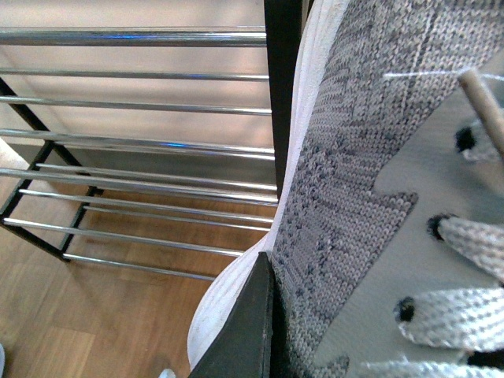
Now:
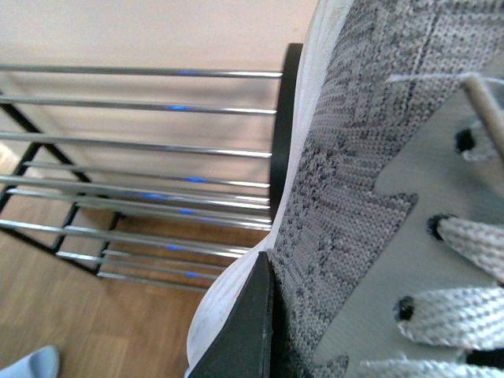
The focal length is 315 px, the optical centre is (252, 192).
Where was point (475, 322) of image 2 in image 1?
on the gripper
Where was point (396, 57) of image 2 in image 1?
moved
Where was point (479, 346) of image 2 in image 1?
on the gripper
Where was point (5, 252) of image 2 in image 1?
out of view
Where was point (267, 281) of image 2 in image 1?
on the gripper
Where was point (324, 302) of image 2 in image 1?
on the gripper
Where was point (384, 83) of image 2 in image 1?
moved
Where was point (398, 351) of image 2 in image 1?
on the gripper
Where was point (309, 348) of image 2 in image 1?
on the gripper
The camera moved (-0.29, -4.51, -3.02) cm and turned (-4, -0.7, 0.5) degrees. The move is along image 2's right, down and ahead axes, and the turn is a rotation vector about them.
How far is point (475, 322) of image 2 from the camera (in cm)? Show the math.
Match in image 1: it moves with the camera, so can't triangulate
Estimated depth ≈ 5.0 cm
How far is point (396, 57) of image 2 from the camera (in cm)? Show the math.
Match in image 1: it moved, so can't triangulate
Estimated depth ≈ 6.5 cm
